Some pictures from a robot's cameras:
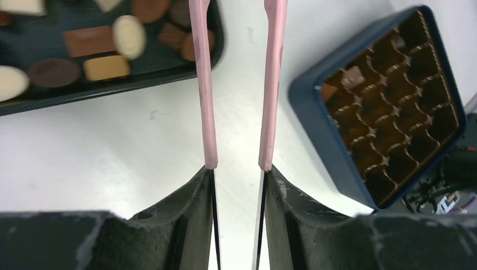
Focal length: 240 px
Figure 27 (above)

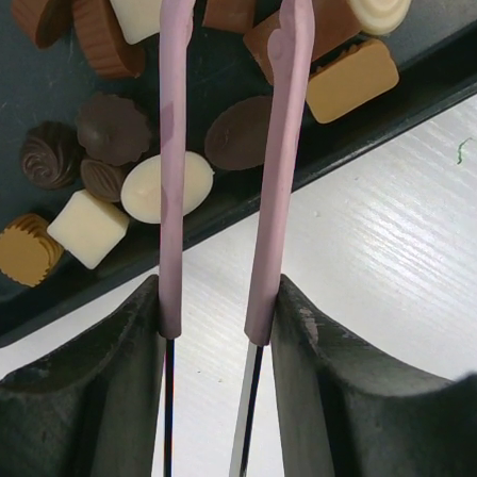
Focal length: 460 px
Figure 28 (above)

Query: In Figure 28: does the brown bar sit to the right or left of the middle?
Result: Right.
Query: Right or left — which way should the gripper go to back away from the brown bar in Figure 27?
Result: Right.
